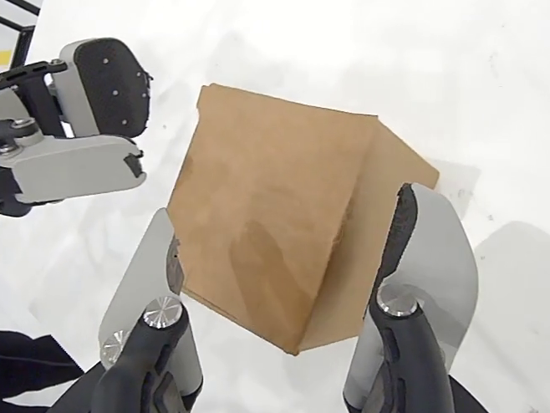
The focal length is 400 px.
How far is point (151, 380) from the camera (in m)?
0.07
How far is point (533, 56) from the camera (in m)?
0.17
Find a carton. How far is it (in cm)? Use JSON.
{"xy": [277, 154], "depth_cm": 13.3}
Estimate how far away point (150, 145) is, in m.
0.32
